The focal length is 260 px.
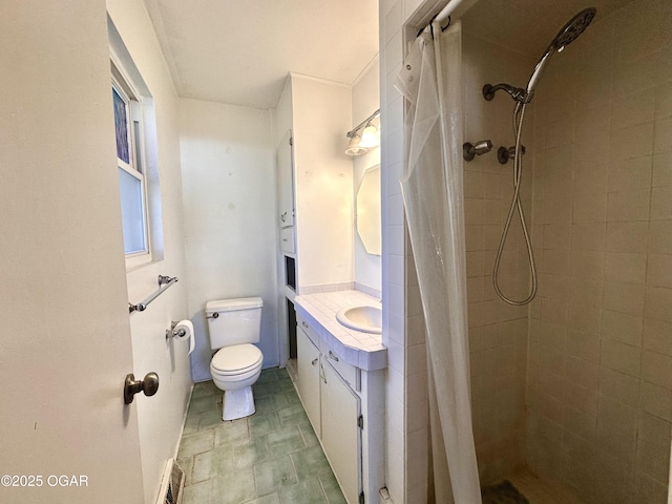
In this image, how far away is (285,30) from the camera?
1542mm

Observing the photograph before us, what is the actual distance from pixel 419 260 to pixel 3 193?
943mm

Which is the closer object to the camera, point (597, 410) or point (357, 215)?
point (597, 410)

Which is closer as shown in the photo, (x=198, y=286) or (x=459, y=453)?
(x=459, y=453)

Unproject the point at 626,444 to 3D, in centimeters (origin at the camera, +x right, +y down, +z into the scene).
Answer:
(124, 82, 111)

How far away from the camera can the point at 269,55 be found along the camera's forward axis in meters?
1.75

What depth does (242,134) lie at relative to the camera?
8.03ft

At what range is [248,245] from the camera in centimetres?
254

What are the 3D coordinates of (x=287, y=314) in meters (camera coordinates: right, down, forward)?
(-0.47, 0.61, 2.53)

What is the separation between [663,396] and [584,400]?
0.97ft

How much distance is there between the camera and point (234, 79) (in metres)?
2.02

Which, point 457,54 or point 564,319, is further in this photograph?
point 564,319

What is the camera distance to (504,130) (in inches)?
50.4

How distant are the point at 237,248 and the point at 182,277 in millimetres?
551

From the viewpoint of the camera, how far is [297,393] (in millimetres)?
2203

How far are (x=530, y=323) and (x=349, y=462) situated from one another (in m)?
1.19

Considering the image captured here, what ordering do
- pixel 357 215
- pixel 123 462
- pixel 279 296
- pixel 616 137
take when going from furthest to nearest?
pixel 279 296 > pixel 357 215 > pixel 616 137 > pixel 123 462

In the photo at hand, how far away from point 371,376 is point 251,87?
231 centimetres

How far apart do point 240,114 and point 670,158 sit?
108 inches

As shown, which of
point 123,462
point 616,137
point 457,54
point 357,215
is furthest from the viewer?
point 357,215

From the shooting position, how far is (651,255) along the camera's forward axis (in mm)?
1032

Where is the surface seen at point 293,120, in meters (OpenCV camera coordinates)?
(-0.32, -0.99, 1.96)

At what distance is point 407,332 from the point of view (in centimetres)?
100
